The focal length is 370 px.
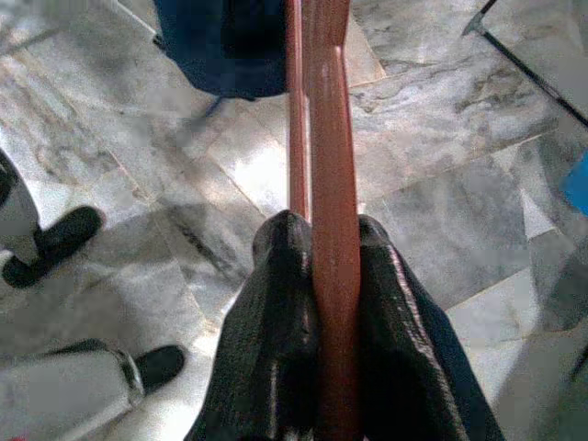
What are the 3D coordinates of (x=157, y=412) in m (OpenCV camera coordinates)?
(-0.244, 0.355, 0.669)

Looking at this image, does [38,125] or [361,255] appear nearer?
[361,255]

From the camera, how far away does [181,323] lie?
719mm

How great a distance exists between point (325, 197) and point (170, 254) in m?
0.731

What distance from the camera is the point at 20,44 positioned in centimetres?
82.5

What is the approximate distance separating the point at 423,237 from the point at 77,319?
2.446ft

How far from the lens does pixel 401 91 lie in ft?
3.292

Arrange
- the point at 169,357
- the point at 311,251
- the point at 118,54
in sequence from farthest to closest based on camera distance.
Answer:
the point at 118,54
the point at 169,357
the point at 311,251

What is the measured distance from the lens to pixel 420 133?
38.31 inches

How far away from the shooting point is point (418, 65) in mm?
1043

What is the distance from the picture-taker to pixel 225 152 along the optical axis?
2.770 ft

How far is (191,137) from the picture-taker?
838 millimetres

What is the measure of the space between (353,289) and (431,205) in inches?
35.79

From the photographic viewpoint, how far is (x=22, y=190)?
1.506 feet

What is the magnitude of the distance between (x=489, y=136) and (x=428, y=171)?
229 millimetres

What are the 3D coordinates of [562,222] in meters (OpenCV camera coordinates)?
(0.703, 0.019, 0.971)

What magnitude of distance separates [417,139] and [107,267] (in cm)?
78.2

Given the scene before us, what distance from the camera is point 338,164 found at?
74 mm

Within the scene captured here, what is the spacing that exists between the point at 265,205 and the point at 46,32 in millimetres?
633

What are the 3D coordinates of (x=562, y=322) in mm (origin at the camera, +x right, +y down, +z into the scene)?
(643, 256, 889)

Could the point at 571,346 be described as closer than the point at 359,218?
No

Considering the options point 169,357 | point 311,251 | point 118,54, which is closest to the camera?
point 311,251

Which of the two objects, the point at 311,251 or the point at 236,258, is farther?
the point at 236,258
